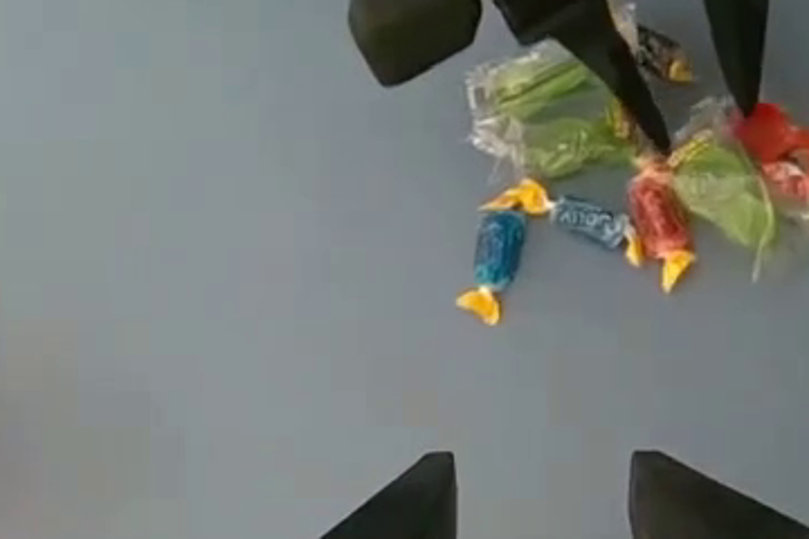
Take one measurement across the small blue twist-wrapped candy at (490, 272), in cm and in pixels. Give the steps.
True size ≈ 4.6 cm
Edges: (478, 314), (511, 209)
Size in the image = √((511 - 478)² + (314 - 209)²) = 110 px
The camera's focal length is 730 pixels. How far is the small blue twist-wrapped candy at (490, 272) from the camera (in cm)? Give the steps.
Distance from the camera = focal length · true size / size in the image = 730 · 4.6 / 110 = 30.5 cm
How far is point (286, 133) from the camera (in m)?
0.352
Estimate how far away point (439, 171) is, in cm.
32.3
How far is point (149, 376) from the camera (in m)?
0.342
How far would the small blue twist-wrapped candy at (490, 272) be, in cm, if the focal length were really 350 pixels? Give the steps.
Distance from the camera = focal length · true size / size in the image = 350 · 4.6 / 110 = 14.6 cm
